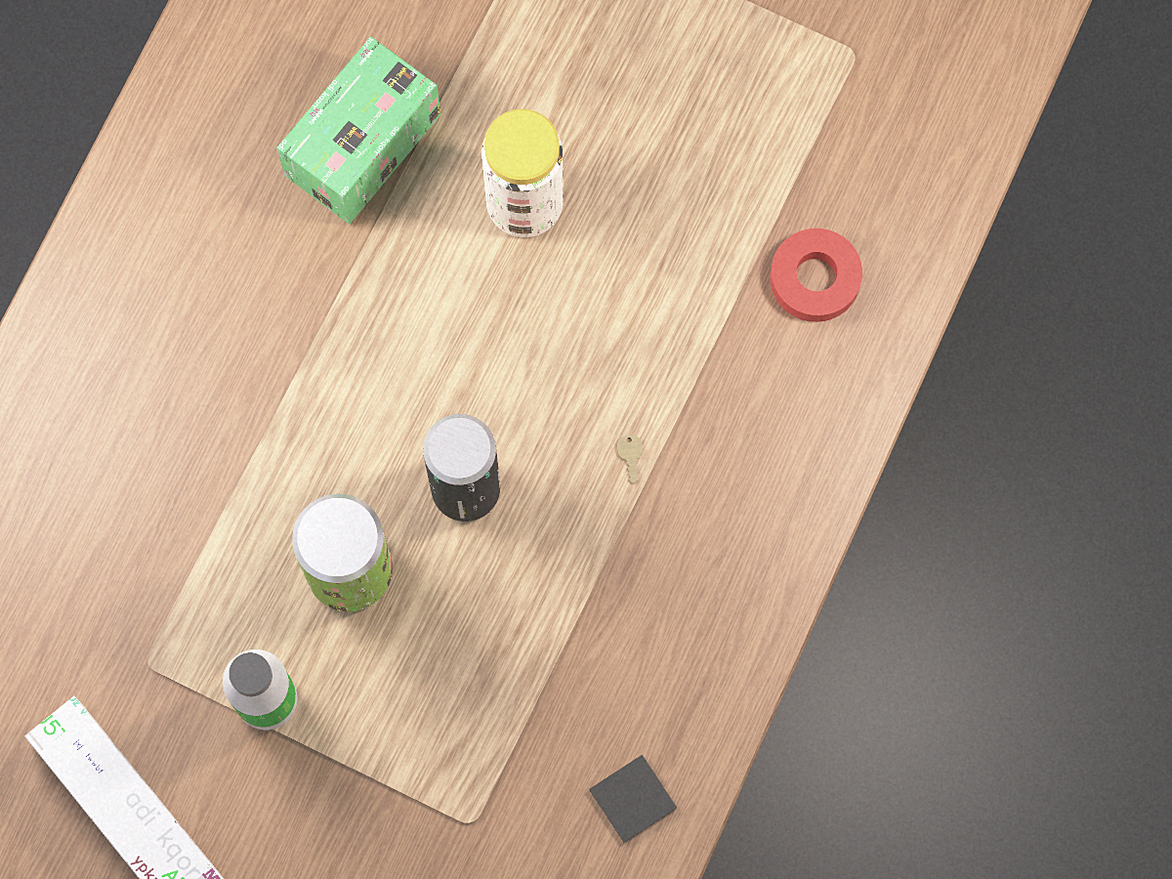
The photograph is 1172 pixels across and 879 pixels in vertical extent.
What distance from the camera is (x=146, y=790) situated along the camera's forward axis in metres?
2.245

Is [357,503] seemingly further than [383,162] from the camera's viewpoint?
No

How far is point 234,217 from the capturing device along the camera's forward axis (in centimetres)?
238.8

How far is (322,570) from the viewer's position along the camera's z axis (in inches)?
86.35

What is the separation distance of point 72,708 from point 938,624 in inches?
41.69

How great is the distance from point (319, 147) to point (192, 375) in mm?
203

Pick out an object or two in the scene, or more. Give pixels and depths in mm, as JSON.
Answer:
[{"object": "can", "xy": [462, 467], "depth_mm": 2200}]

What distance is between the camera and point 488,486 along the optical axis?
88.51 inches

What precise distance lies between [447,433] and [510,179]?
198 mm

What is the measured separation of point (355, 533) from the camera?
220.0 centimetres

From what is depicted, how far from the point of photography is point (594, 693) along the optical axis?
2.299 m

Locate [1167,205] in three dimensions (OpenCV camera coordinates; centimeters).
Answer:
(59.9, -24.1, 313.0)

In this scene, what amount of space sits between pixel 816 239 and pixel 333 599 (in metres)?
0.470

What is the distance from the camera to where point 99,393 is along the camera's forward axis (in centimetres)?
235.3

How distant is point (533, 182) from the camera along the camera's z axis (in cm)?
225.6

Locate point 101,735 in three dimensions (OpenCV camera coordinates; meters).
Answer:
(-0.359, 0.220, 2.255)

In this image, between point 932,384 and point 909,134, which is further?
point 932,384

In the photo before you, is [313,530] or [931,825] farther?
[931,825]
